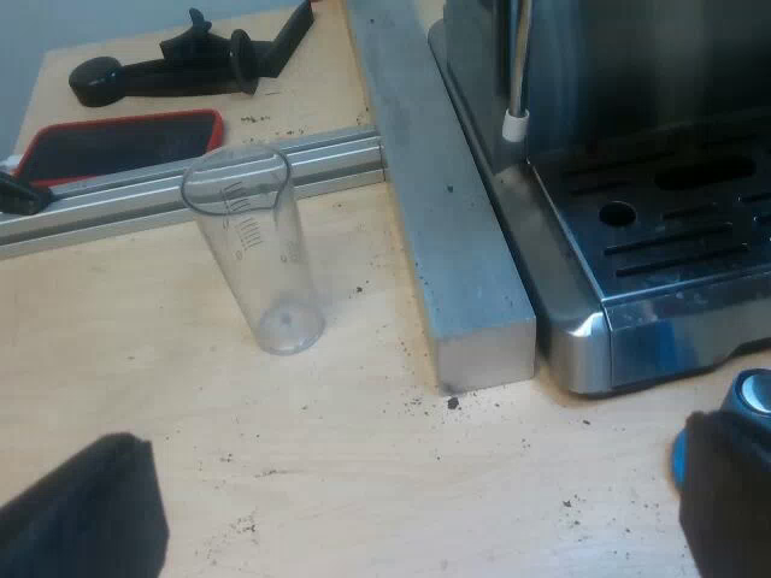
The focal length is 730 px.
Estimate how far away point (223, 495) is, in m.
0.36
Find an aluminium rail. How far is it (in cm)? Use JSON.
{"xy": [131, 193], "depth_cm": 48.6}
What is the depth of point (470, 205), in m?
0.41
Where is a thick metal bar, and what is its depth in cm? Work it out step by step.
Location: (448, 241)
Opposite edges: (395, 200), (481, 179)
Size in the image = √((481 - 395)² + (200 - 179)²) = 89 px
True size ≈ 5.1 cm
Depth = focal length × true size / size in the image = 730 × 5.1 / 89 = 41.8 cm
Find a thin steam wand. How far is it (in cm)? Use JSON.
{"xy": [517, 84], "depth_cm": 37.5}
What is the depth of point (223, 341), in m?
0.43
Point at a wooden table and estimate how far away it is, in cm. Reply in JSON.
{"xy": [337, 446], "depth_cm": 37.0}
